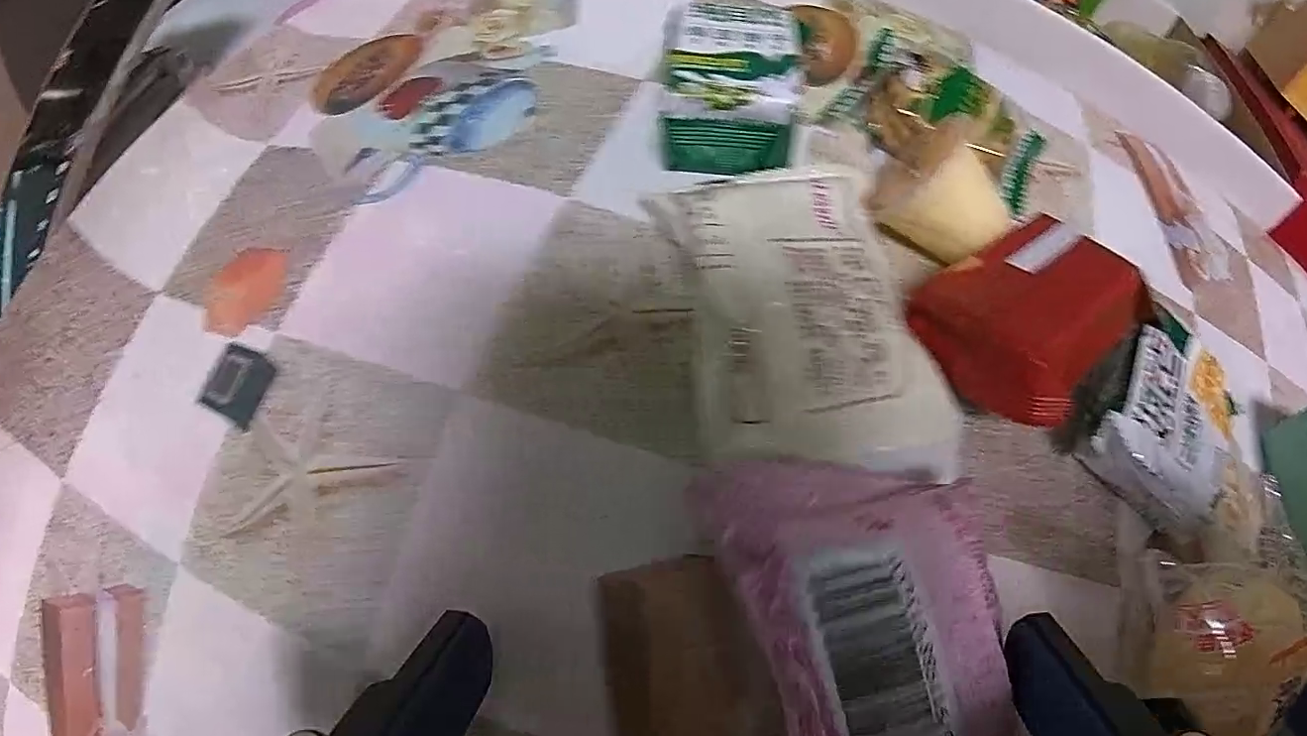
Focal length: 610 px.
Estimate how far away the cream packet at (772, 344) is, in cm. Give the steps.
Actual size ≈ 5.2 cm
Edges: (693, 362), (902, 316)
Apparent size = √((902 − 693)² + (362 − 316)²) = 214 px
Depth = focal length × actual size ÷ apparent size = 610 × 5.2 ÷ 214 = 14.8 cm
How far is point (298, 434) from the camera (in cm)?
11.6
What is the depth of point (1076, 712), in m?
0.078
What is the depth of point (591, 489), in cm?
12.8
